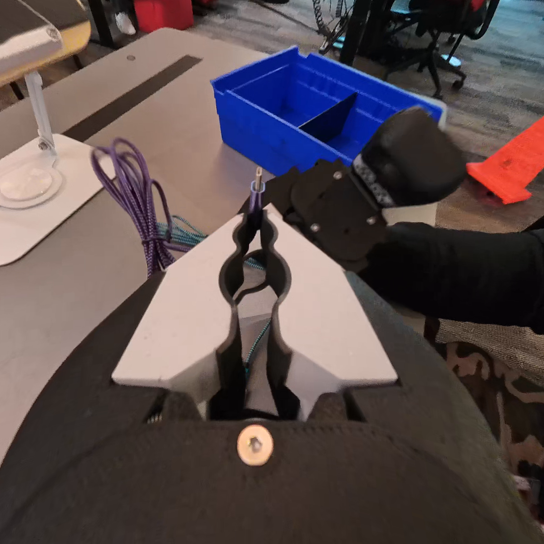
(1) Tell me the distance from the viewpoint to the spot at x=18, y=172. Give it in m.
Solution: 0.384 meters
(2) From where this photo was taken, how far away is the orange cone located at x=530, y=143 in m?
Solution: 1.390 meters
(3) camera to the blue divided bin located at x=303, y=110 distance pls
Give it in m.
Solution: 0.548 meters
